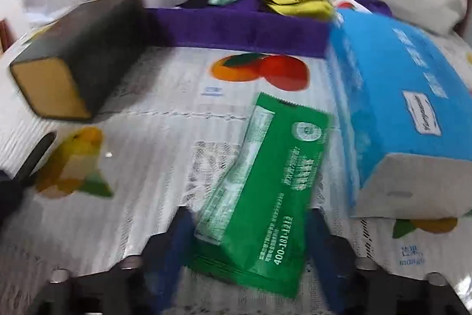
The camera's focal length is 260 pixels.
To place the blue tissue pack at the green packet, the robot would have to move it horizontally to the left in the image.
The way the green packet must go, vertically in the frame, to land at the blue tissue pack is up.
